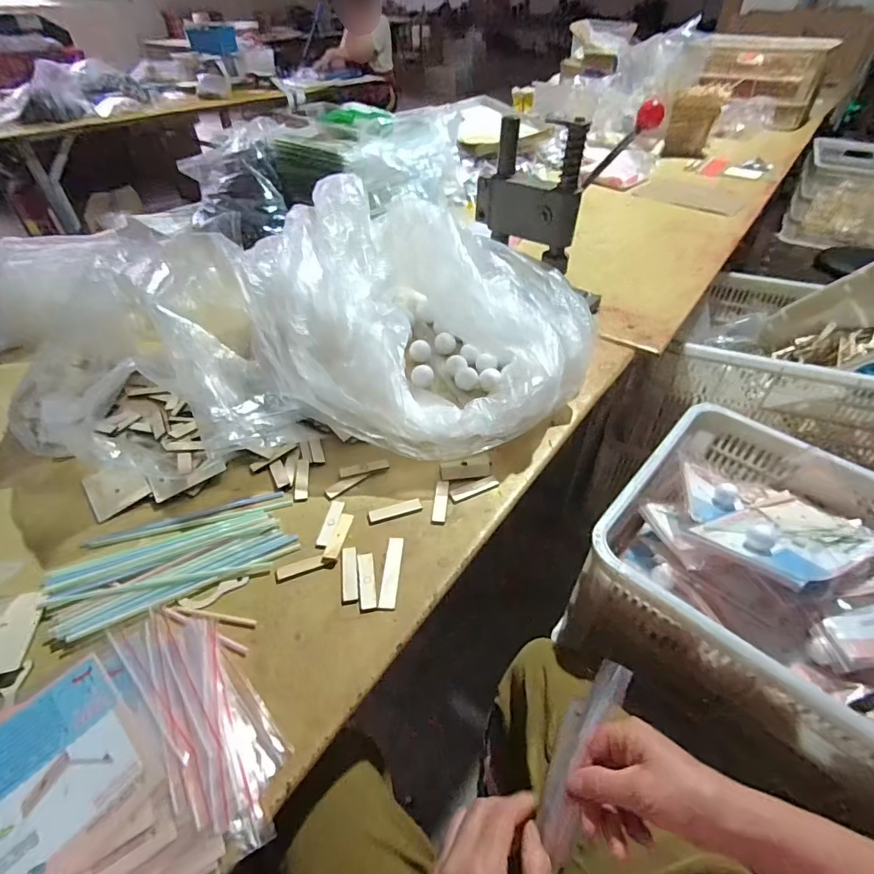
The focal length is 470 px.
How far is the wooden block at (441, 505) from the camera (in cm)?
54.9
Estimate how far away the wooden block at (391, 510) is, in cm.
54.0
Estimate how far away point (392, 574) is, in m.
0.479
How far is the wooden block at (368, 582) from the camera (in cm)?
47.3
